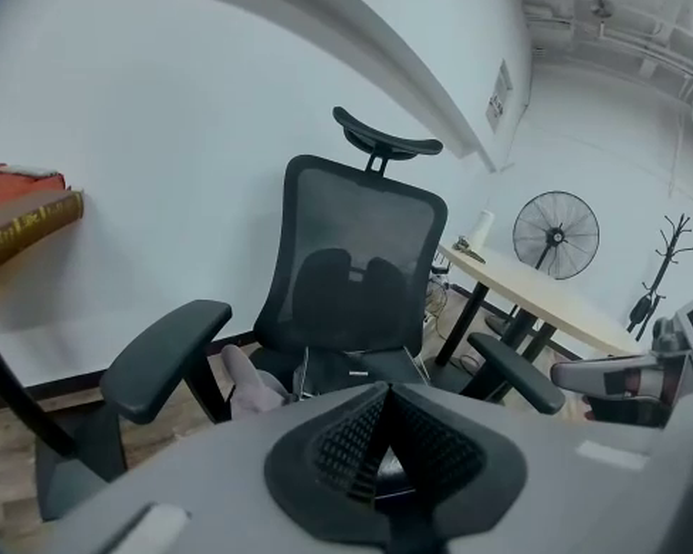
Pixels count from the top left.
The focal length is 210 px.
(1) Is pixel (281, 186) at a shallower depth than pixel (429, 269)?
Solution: no
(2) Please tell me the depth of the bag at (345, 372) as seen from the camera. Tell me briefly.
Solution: Approximately 39.6 centimeters.
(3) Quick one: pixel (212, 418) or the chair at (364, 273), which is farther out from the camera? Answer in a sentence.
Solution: The chair at (364, 273) is further away.
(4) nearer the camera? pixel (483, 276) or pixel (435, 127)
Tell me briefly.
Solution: Pixel (483, 276).
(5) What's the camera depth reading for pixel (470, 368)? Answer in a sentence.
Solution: The camera is 113.6 centimeters from pixel (470, 368).
